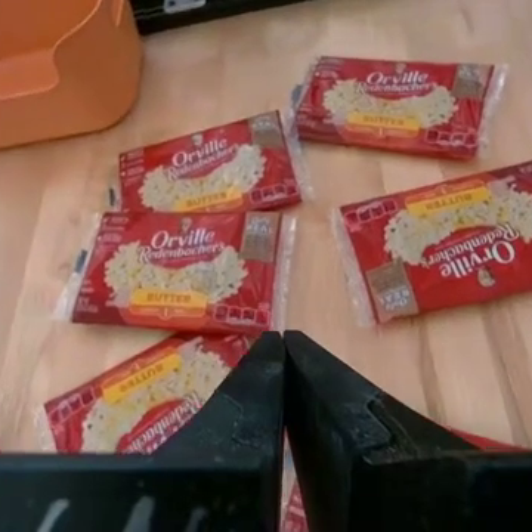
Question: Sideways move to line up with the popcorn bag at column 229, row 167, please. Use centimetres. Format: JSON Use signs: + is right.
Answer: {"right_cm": -2.2}

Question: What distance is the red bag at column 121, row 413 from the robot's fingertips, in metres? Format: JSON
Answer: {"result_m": 0.266}

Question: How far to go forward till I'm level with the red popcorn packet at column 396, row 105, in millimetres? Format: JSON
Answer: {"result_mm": 349}

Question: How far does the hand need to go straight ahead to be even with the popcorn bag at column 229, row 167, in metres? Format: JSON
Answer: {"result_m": 0.336}

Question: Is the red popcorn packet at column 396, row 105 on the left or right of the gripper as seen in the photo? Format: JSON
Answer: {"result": "right"}

